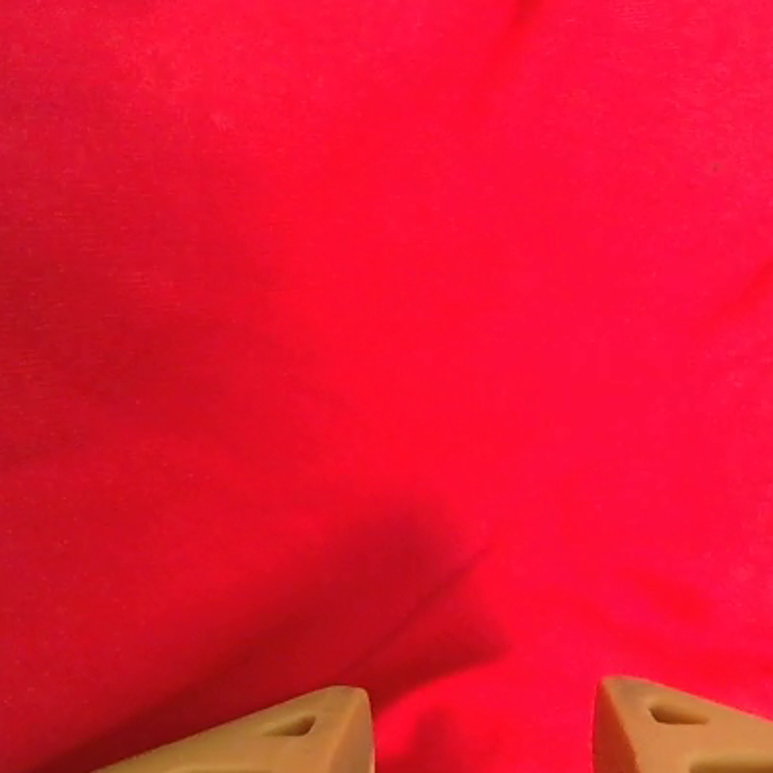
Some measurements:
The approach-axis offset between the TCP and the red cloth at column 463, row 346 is 33 millimeters.
